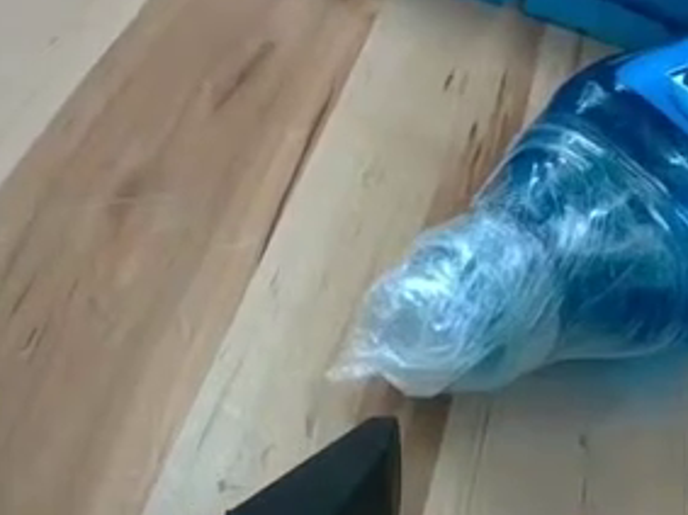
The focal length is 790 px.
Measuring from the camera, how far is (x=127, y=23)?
17.7 centimetres

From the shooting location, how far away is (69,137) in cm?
15.8

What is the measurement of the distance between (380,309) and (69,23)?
90mm

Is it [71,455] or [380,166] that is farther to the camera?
[380,166]

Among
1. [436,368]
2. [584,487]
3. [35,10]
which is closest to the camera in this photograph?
[436,368]

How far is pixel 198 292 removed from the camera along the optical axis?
0.487ft

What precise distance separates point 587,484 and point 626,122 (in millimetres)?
75

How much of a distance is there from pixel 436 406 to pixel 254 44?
0.300 ft

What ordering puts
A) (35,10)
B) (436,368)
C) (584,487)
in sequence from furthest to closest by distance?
(35,10)
(584,487)
(436,368)

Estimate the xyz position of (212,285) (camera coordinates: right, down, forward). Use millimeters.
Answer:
(-23, 5, 150)

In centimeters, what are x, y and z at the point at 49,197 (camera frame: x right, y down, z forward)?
(-5.0, -1.0, 15.0)

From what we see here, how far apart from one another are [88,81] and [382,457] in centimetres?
10.8

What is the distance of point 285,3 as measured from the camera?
7.76 inches

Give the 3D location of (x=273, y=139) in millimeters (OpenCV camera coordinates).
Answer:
(-14, -24, 173)

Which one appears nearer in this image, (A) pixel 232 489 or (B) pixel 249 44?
(A) pixel 232 489

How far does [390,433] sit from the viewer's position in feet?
0.323

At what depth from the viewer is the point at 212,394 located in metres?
0.139

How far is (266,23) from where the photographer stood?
19.2 cm

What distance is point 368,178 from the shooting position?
177mm

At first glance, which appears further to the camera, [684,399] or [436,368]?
[684,399]

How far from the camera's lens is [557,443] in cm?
15.5
